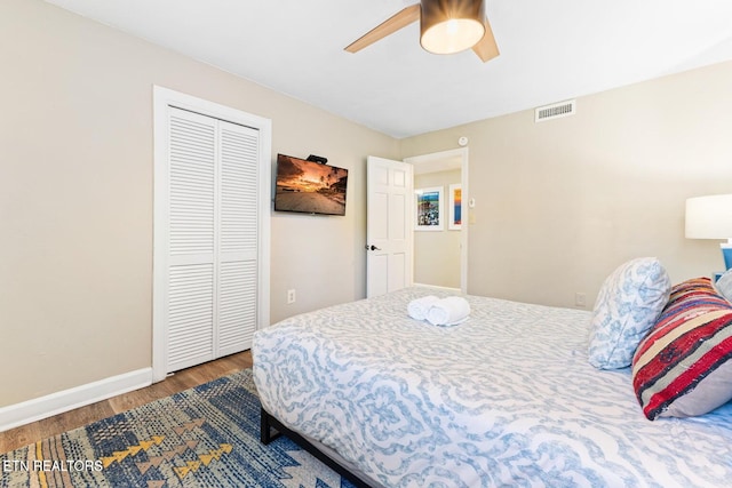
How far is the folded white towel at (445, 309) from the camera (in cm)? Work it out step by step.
Edges: (426, 317), (470, 308)
True span ≈ 23.8 cm
Span in the image = √((470 - 426)² + (317 - 308)²) = 45 px
Focal length ≈ 310 px
Depth = focal length × true span / span in the image = 310 × 23.8 / 45 = 164.0 cm
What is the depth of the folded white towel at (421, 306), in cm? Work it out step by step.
Edges: (408, 315), (439, 298)
True span ≈ 19.5 cm
Span in the image = √((439 - 408)² + (315 - 298)²) = 35 px
Depth = focal length × true span / span in the image = 310 × 19.5 / 35 = 172.7 cm
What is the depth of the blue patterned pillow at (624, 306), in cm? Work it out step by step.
Edges: (655, 257), (592, 366)
True span ≈ 42.7 cm
Span in the image = √((655 - 592)² + (366 - 257)²) = 126 px
Depth = focal length × true span / span in the image = 310 × 42.7 / 126 = 105.1 cm
